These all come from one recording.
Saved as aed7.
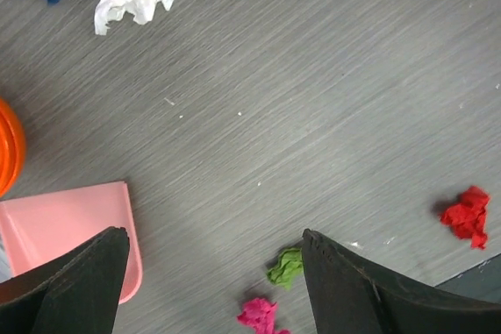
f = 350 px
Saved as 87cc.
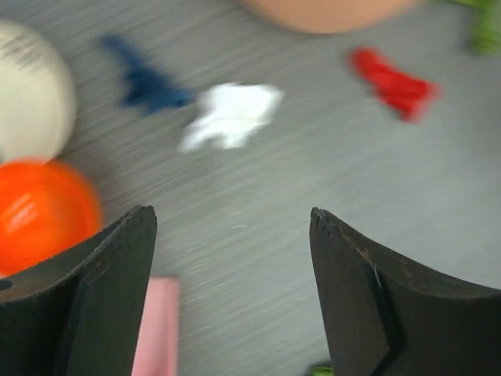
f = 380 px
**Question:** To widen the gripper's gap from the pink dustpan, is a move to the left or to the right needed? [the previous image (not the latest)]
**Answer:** right

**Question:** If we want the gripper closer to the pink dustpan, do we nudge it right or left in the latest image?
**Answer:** left

